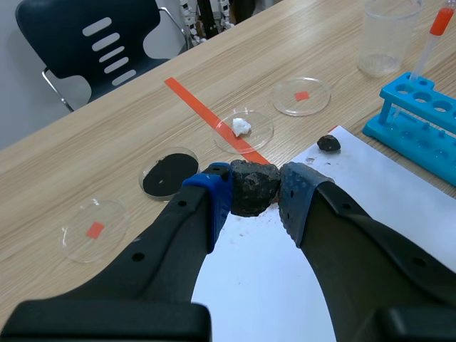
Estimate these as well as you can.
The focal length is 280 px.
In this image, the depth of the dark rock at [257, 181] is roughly 0.142 m.
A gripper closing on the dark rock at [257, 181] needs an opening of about 0.023 m.
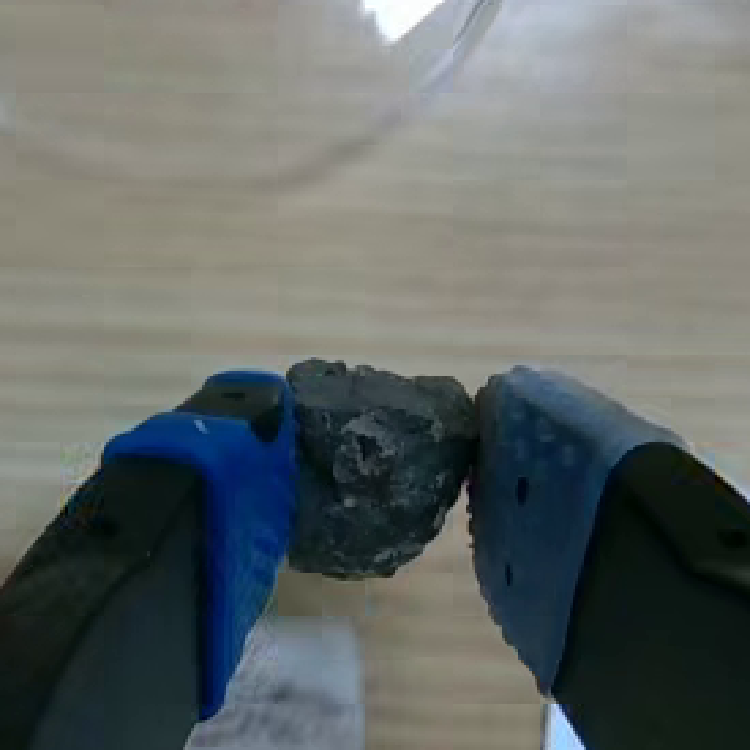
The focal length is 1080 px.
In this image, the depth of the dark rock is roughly 0.141 m.
